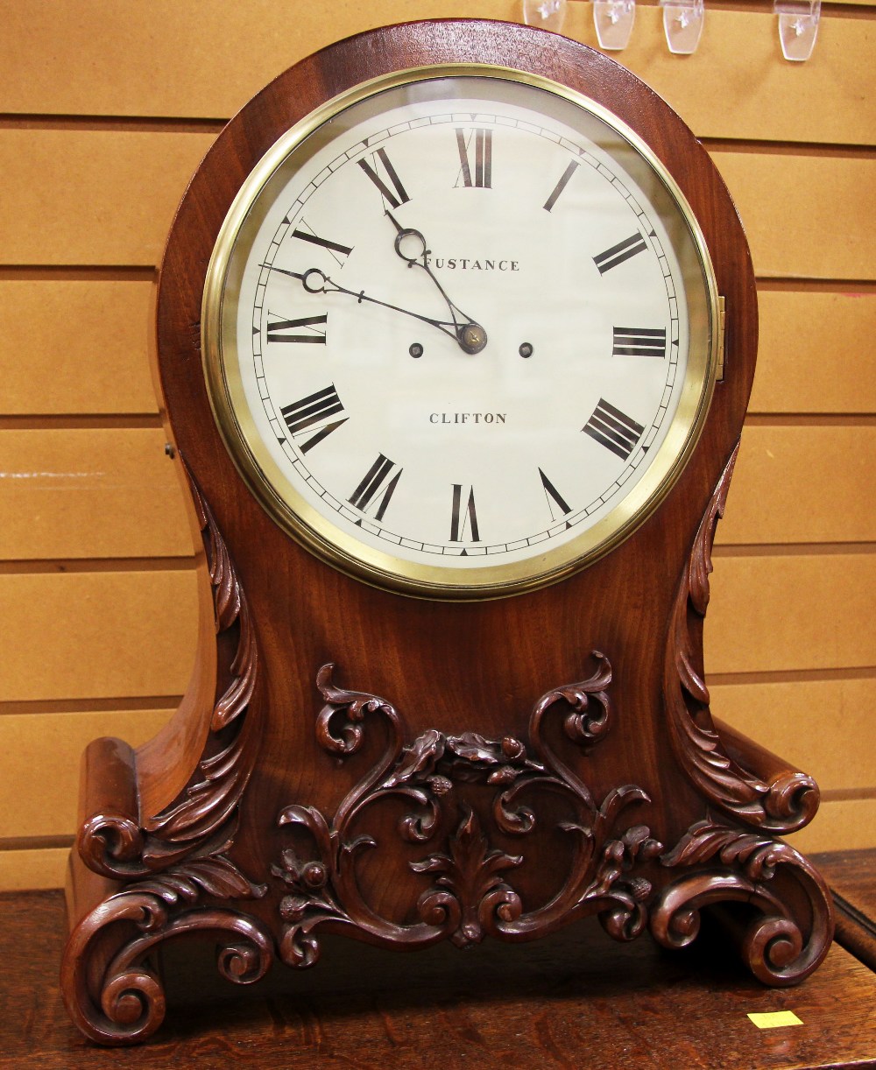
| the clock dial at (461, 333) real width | 256 mm |
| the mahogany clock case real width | 306 mm |
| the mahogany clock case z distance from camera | 823 mm |
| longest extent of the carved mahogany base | 364 mm |
